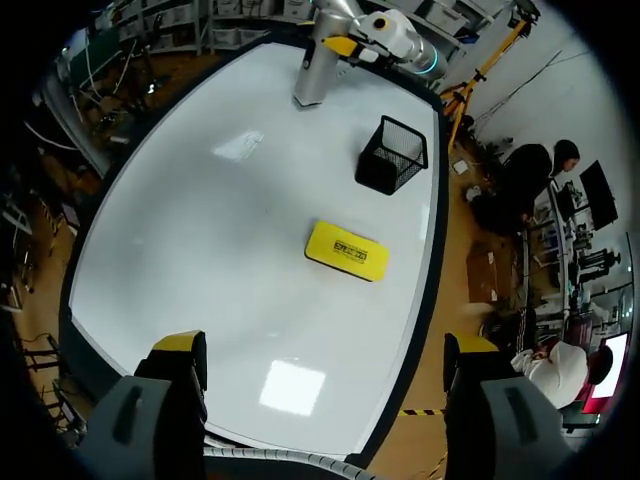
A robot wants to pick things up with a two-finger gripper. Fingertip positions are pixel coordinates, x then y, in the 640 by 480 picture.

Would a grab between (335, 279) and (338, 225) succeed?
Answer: Yes

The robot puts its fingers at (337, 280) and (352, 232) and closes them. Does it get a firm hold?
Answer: Yes

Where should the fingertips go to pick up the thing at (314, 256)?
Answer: [[333, 284], [355, 229]]

